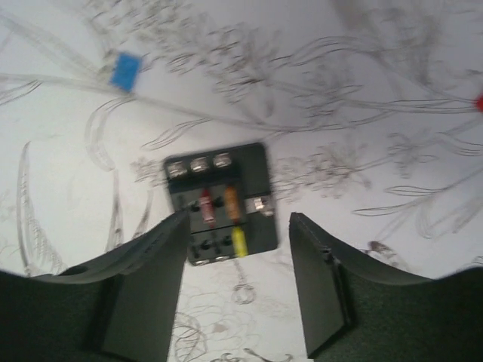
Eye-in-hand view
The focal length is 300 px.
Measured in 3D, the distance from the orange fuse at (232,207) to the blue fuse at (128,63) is 0.106 m.
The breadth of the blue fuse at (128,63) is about 0.013 m.
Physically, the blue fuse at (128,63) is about 0.019 m in length.
